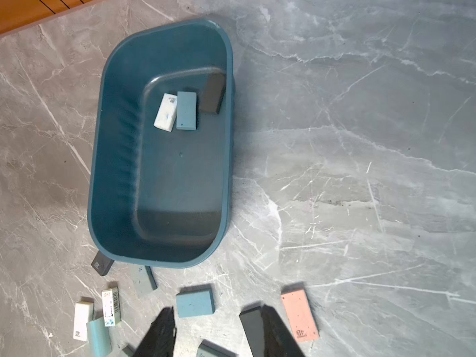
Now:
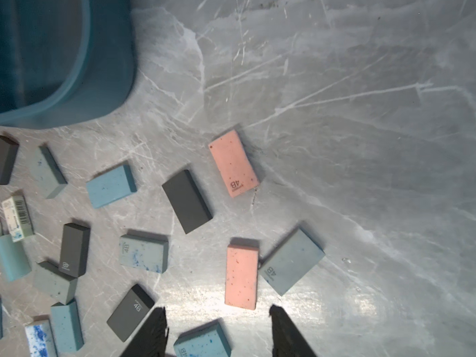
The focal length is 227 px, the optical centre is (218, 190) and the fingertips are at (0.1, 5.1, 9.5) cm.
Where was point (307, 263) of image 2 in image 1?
out of view
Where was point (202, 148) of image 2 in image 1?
[273, 292]
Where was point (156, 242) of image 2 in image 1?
out of view
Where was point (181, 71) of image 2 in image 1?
[263, 229]
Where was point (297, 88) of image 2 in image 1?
[354, 268]
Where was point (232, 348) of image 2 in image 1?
out of view
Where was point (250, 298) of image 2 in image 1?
out of view
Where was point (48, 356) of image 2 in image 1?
out of view
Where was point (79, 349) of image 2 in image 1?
out of view
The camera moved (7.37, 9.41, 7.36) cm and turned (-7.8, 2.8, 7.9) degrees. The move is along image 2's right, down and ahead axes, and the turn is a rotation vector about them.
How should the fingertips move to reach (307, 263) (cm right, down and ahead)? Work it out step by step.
Same point in image 1: out of view, so can't triangulate
Depth ≈ 16.6 cm
Right of the camera ≈ 6.5 cm
Down from the camera ≈ 4.9 cm
From the fingertips = (right, down, depth) − fingertips = (6.5, 4.9, 16.6) − (0.1, 5.1, 9.5) = (6.4, -0.2, 7.1) cm
Between the fingers? no
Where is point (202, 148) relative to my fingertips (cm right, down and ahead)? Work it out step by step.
Same point in image 1: (273, 292)
Lens distortion: small, but non-square pixels can throw off triangulation
Depth ≈ 19.2 cm
Right of the camera ≈ -1.3 cm
Down from the camera ≈ -3.3 cm
From the fingertips = (right, down, depth) − fingertips = (-1.3, -3.3, 19.2) − (0.1, 5.1, 9.5) = (-1.4, -8.4, 9.7) cm
Between the fingers? no
